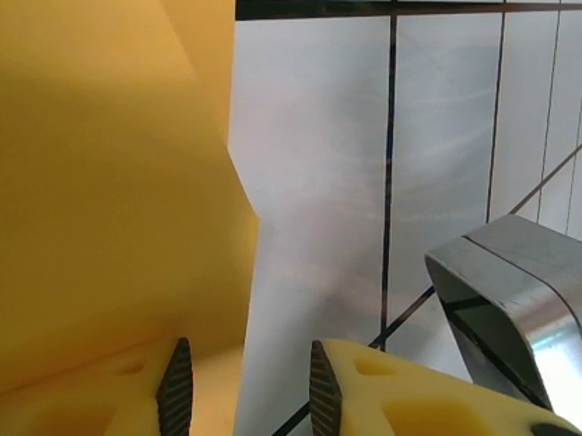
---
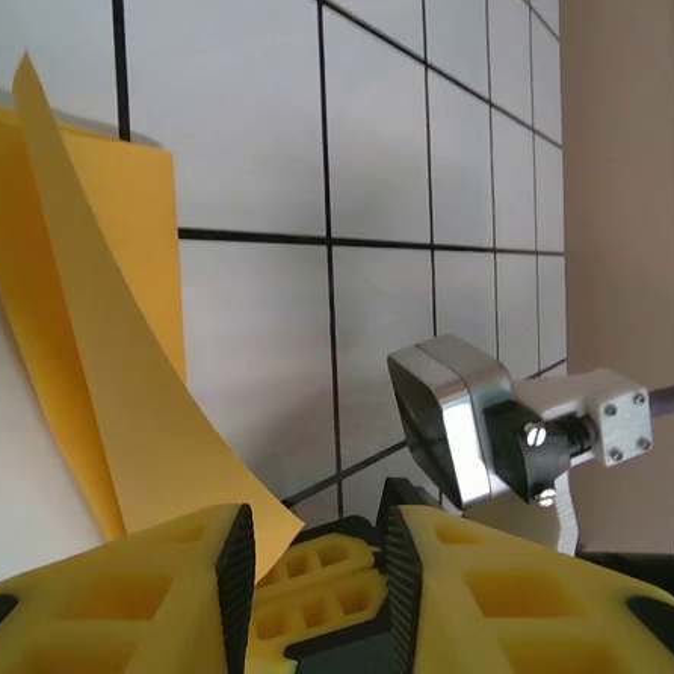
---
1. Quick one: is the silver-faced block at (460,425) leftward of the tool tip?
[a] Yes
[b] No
b
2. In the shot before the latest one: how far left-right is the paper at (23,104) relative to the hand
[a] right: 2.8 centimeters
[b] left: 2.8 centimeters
b
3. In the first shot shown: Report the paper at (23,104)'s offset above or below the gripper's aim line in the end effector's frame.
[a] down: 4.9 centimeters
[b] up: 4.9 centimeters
b
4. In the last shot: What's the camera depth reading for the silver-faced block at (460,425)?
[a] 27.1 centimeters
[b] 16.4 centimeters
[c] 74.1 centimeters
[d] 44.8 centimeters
b
